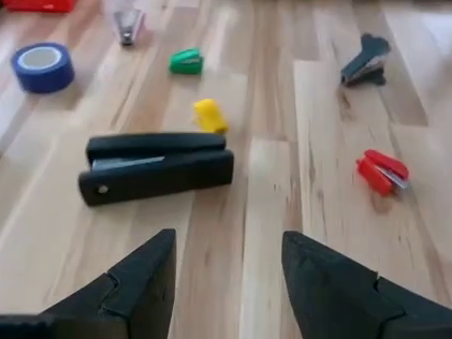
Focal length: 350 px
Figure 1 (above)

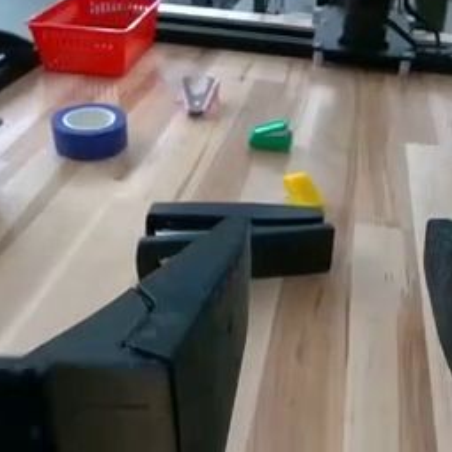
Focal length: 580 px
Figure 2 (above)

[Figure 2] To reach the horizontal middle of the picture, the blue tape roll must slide right.
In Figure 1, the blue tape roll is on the left.
